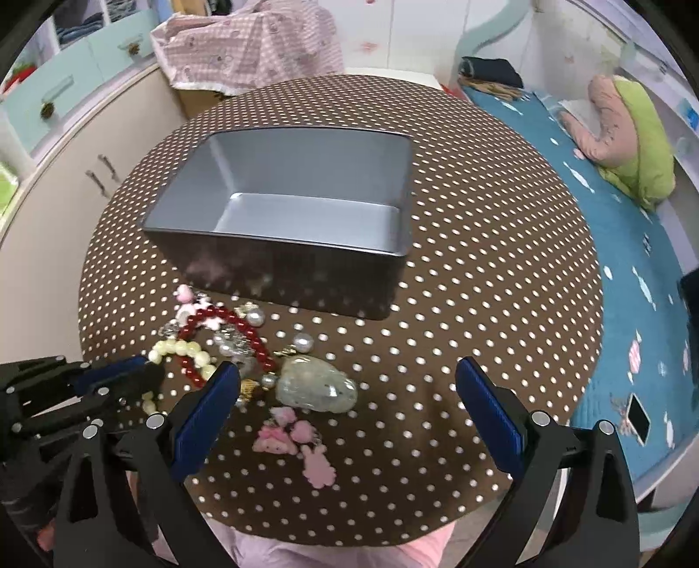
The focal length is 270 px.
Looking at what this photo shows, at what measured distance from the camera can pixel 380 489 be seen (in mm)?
117

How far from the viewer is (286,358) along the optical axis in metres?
0.153

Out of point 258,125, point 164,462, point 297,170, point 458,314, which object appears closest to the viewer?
point 164,462

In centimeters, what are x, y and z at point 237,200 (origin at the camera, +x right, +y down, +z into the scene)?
(-9.1, -7.7, 20.9)

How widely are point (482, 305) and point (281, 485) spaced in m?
0.167

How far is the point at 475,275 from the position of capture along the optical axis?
0.174m

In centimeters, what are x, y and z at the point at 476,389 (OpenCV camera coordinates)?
(5.0, 3.8, 8.9)

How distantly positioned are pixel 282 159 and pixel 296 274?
0.101 m

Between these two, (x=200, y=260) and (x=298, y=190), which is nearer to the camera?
(x=200, y=260)

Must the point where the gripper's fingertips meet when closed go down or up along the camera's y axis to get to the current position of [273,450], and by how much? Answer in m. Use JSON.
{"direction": "down", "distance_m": 0.050}

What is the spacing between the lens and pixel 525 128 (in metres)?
0.813

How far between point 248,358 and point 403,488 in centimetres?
11.8

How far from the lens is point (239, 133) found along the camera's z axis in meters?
0.156

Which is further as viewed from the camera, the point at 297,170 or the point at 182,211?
the point at 297,170

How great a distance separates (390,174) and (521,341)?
145 mm

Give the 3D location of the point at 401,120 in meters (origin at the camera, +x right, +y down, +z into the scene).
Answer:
(0.068, -0.203, 0.272)

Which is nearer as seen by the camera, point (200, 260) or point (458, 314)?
point (200, 260)

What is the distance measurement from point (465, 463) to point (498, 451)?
0.241ft

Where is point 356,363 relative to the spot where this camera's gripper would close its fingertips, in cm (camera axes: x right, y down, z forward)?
(0.6, 0.5, 2.2)

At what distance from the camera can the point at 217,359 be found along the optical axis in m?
0.152

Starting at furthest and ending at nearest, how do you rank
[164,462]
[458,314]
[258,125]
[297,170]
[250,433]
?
[258,125], [297,170], [458,314], [250,433], [164,462]

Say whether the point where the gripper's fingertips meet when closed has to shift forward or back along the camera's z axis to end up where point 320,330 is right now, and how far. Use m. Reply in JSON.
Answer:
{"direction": "forward", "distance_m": 0.031}

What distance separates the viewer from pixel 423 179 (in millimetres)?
219

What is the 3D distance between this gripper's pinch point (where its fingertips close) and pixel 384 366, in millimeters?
30

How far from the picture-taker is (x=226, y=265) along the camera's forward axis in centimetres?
13.7

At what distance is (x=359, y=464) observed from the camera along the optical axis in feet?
0.409

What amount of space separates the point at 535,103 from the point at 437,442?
1809 millimetres
